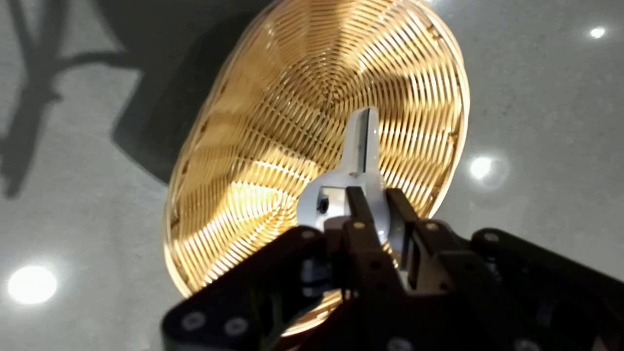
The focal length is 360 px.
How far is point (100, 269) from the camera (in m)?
0.26
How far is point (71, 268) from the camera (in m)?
0.25
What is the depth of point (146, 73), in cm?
22.6
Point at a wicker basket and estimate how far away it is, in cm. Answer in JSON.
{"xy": [332, 56], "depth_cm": 24.7}
